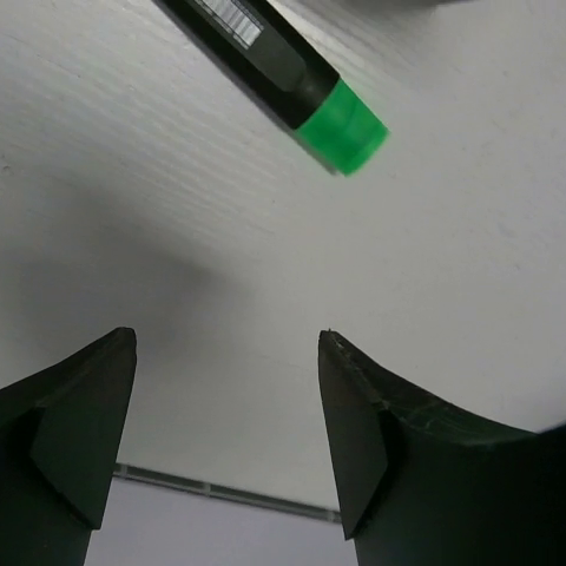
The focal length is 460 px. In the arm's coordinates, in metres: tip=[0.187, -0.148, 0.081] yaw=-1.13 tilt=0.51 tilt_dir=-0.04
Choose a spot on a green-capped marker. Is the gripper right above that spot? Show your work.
Green-capped marker: pixel (280, 83)
Where the gripper would land: (191, 259)
Error right in the picture: about 0.035 m
Error up in the picture: about 0.074 m
Picture right, in the arm's axes = (cos(yaw), sin(yaw)) = (cos(-1.13), sin(-1.13)) = (0.427, -0.904)
Picture up, in the arm's axes = (-sin(yaw), cos(yaw)) = (0.904, 0.427)
Move = error right * picture right + error up * picture up = 0.035 * (0.427, -0.904) + 0.074 * (0.904, 0.427) = (0.082, 0.000) m
Goal = tip + move = (0.187, -0.148) + (0.082, 0.000) = (0.269, -0.148) m
Distance to move = sqrt(0.082^2 + 0.000^2) = 0.082 m
Lined up (within 0.02 m)? 0.082 >= 0.02, so no
